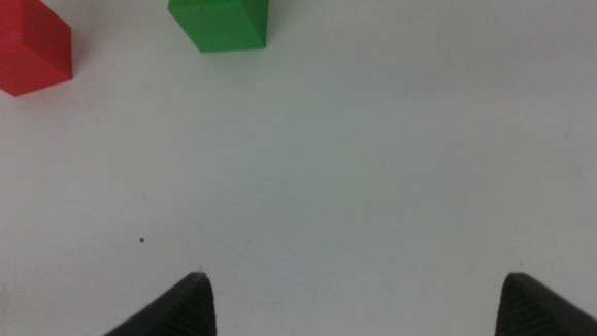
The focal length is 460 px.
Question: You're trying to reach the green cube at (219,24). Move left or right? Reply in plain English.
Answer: Aligning the TCP with the green cube at (219,24) requires a shift to the left.

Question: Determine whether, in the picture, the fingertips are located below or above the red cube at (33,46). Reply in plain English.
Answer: In the picture, the fingertips are below the red cube at (33,46).

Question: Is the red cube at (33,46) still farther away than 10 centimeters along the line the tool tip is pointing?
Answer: Yes.

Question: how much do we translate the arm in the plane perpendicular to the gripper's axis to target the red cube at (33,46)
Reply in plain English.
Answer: Along its own axes, the gripper should go toward the red cube at (33,46) by 21.6 centimeters to the left and 5.1 centimeters up.

